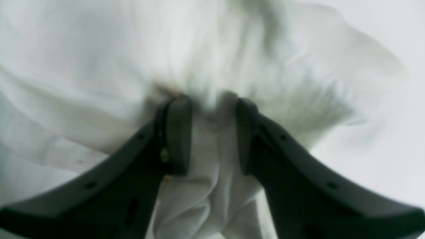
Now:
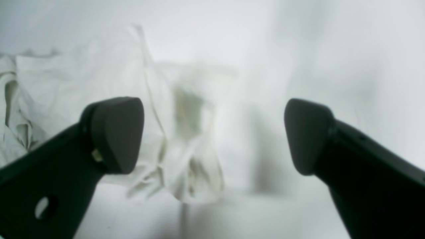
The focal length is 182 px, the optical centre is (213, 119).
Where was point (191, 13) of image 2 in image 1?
out of view
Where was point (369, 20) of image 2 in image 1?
out of view
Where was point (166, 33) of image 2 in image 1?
out of view
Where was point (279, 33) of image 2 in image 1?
out of view
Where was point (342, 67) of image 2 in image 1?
out of view
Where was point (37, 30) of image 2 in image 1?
out of view
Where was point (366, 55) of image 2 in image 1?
out of view
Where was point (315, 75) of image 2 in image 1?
out of view
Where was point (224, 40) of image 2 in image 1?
out of view
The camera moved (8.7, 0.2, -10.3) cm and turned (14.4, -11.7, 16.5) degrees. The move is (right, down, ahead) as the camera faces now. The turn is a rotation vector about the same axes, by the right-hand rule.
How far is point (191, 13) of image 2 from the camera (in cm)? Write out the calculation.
Same point in image 1: out of view, so can't triangulate
Depth by eye: about 22.8 cm
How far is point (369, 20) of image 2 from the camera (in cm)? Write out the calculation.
Same point in image 1: out of view, so can't triangulate
Depth by eye: about 18.6 cm
